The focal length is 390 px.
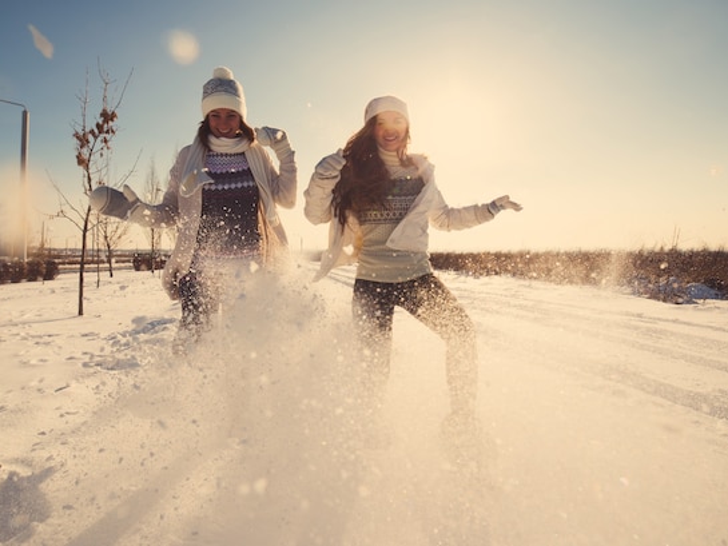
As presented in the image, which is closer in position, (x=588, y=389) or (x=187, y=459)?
(x=187, y=459)

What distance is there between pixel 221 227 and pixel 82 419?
1.50 m

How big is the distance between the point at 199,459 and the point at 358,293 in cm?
121

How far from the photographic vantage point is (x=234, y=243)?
8.11ft

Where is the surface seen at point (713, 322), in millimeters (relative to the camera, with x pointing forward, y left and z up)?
(6386, -5980, -842)

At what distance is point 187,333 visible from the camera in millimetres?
2463

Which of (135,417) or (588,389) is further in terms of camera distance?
(588,389)

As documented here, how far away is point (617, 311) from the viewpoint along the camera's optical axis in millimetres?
7543

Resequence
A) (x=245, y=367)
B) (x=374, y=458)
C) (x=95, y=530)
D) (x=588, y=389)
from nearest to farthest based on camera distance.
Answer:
(x=95, y=530) → (x=374, y=458) → (x=245, y=367) → (x=588, y=389)

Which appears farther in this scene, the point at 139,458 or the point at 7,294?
the point at 7,294

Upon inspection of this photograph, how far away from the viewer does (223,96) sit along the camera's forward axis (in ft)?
8.13

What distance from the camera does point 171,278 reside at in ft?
8.55

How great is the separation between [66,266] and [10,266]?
13609 millimetres

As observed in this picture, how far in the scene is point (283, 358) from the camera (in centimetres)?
277

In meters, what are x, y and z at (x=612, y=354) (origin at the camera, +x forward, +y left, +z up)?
(4.15, -2.72, -0.89)

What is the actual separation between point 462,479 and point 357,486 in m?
0.50

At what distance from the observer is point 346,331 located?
9.63 ft

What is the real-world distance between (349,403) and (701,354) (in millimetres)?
4221

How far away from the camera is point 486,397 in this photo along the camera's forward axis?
2902 mm

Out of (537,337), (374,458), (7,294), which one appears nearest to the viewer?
(374,458)

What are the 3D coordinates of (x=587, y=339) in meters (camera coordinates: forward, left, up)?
(4.89, -2.87, -0.86)

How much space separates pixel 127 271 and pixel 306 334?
25.5 m

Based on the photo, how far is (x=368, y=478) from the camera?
187 centimetres
